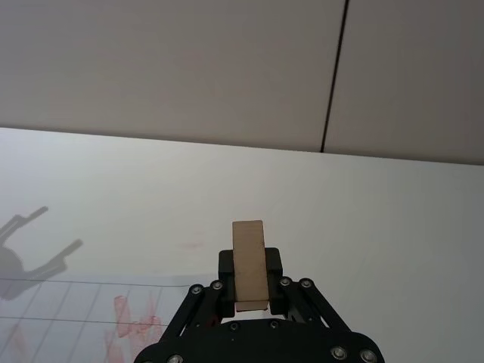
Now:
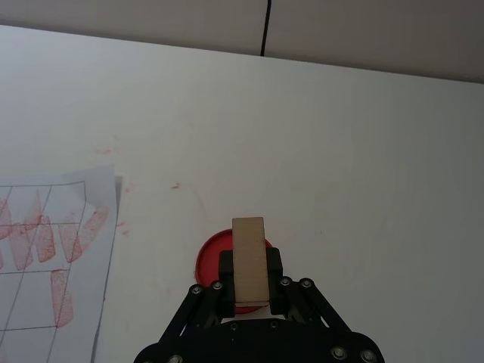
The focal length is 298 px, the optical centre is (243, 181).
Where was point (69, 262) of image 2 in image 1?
hidden
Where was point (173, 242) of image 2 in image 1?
hidden
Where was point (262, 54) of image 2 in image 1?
[321, 150]
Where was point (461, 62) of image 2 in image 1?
out of view
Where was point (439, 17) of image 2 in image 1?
out of view
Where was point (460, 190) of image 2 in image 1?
out of view
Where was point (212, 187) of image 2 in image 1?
hidden
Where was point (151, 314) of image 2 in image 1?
out of view
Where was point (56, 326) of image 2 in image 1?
out of view
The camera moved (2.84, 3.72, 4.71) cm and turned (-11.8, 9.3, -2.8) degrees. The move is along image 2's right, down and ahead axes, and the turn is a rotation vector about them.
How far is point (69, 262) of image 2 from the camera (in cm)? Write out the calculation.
In image 1: hidden, so can't triangulate
Estimated depth ~ 23.3 cm
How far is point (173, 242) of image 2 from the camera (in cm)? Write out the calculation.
In image 1: hidden, so can't triangulate
Estimated depth ~ 25.2 cm
